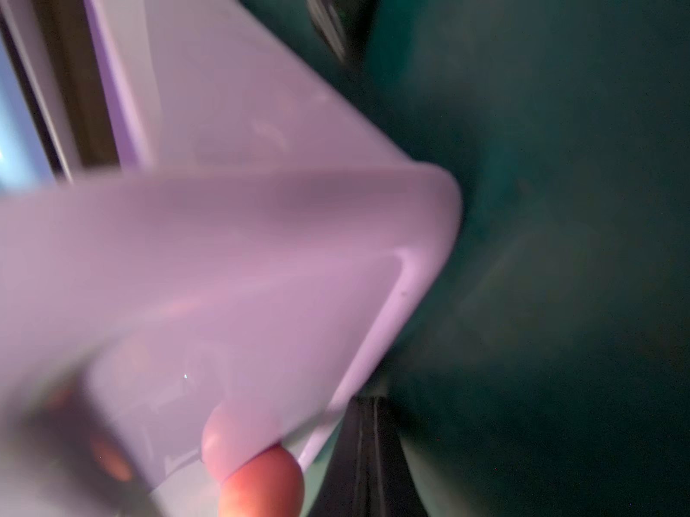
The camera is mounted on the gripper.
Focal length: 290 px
The point at (289, 440) lies at roughly 101 mm from the camera.
A straight line from the point at (415, 418) to the point at (301, 483) would be 42 mm long.
In camera coordinates, the point at (301, 483) has a depth of 93 mm.
In this image, the depth of the point at (295, 481) is roughly 91 mm.
The camera sees the point at (415, 418) at a depth of 85 mm.
The point at (329, 429) appears at a camera distance of 107 mm.
